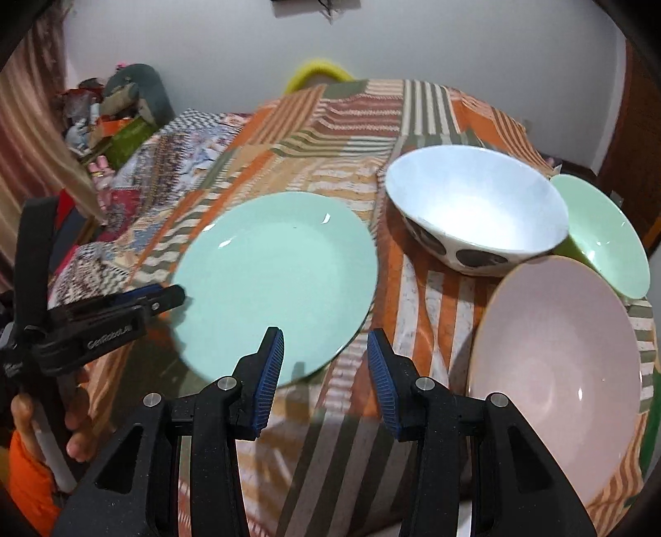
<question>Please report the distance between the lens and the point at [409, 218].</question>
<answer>approx. 5.9 in</answer>
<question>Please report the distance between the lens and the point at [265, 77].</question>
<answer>approx. 40.1 in</answer>
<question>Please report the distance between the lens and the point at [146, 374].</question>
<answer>approx. 6.9 in</answer>
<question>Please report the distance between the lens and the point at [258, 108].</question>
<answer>approx. 23.0 in</answer>
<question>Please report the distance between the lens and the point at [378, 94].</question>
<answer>approx. 18.0 in</answer>
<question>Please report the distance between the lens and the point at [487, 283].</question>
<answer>approx. 6.1 in</answer>
